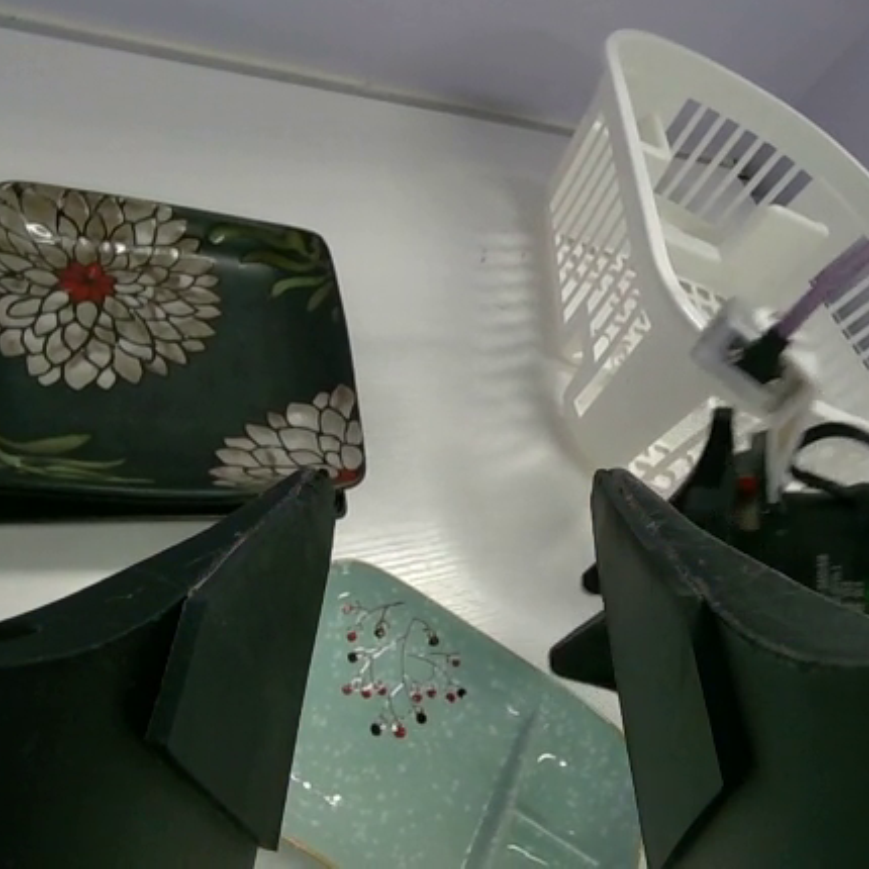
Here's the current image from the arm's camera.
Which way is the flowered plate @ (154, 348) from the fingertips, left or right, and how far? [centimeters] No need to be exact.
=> Close to 17 centimeters to the left.
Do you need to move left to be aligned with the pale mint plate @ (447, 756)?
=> Yes.
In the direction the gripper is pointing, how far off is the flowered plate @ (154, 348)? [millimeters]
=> 199 millimeters from the fingertips.
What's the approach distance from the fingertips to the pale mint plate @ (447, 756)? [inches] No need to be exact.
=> Around 1 inch forward.
